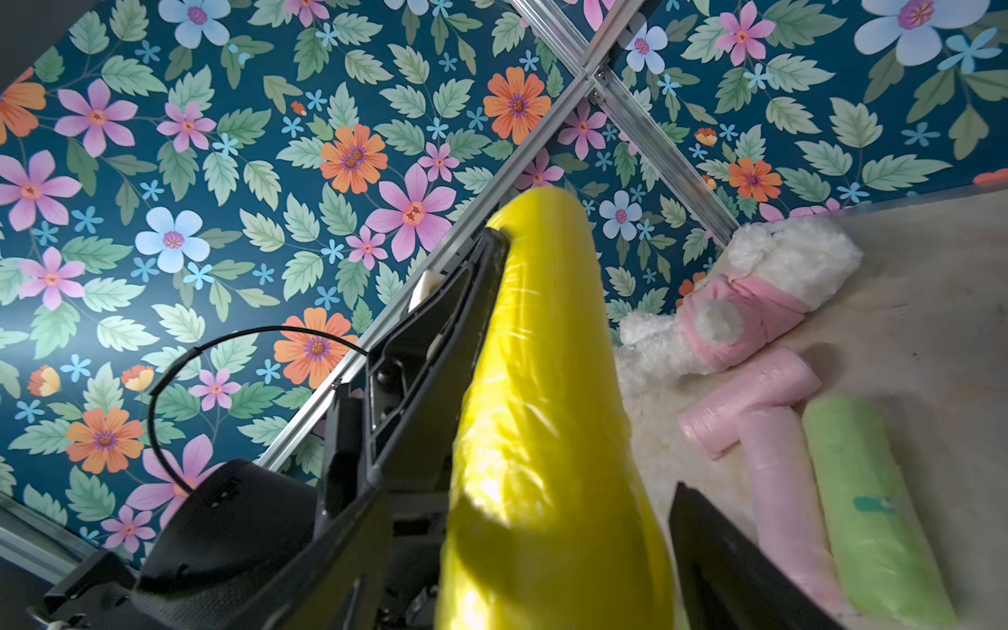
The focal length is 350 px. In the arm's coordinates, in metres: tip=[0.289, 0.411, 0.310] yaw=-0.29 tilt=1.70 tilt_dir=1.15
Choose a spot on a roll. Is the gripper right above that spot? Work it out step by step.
Roll: at (545, 408)
Where the gripper would land: (522, 508)
Error right in the image ≈ 0.026 m
Error up in the image ≈ -0.004 m
Image right, in the arm's axes = (cos(yaw), sin(yaw)) = (cos(-0.29), sin(-0.29)) = (0.958, -0.286)
Image up, in the arm's axes = (-sin(yaw), cos(yaw)) = (0.286, 0.958)
Move = error right × image right + error up × image up = 0.026 × (0.958, -0.286) + (-0.004) × (0.286, 0.958) = (0.024, -0.011) m
New position = tip + move = (0.289, 0.411) + (0.024, -0.011) = (0.313, 0.400) m
Distance to move = √(0.024² + (-0.011)²) = 0.026 m
Lined up (within 0.02 m)? 0.026 ≥ 0.02, so no
